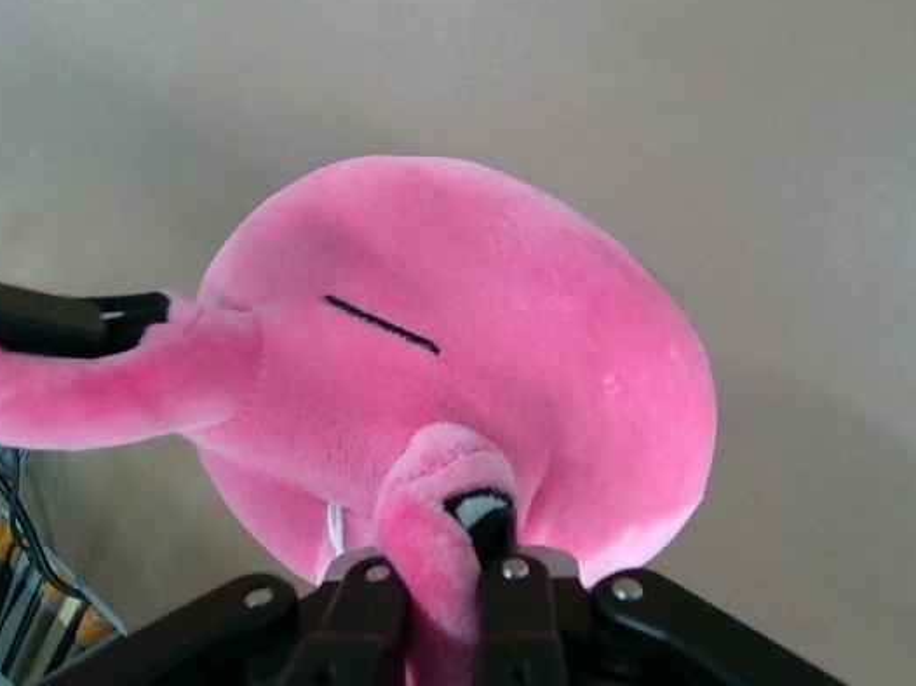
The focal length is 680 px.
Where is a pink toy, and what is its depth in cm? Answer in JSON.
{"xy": [411, 336], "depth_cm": 16.5}
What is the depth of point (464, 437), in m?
0.138
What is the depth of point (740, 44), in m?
0.523
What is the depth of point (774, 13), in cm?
51.4
